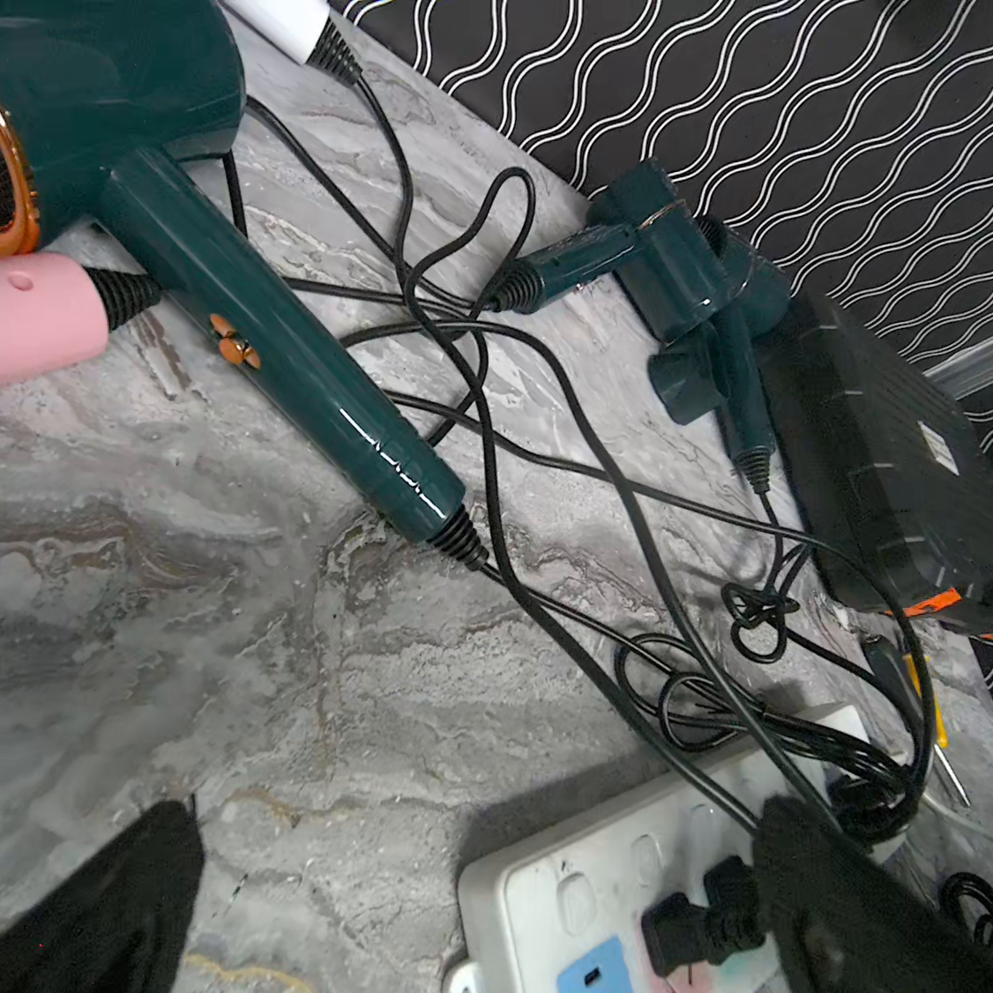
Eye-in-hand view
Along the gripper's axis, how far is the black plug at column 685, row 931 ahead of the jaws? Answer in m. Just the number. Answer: 0.068
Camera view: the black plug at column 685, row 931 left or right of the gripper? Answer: right
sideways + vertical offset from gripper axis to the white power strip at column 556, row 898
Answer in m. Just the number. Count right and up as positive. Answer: [0.026, -0.119]
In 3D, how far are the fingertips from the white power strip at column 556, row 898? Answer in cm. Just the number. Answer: 13.6
